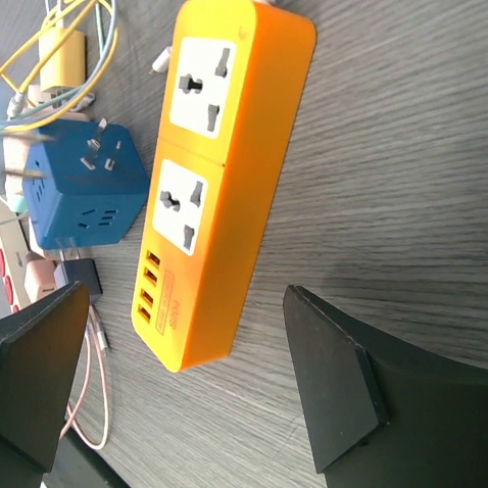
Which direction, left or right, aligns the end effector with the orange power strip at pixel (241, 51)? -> Right.
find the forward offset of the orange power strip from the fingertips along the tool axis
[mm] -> 55 mm.
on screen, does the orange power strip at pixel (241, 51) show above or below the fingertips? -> Above.
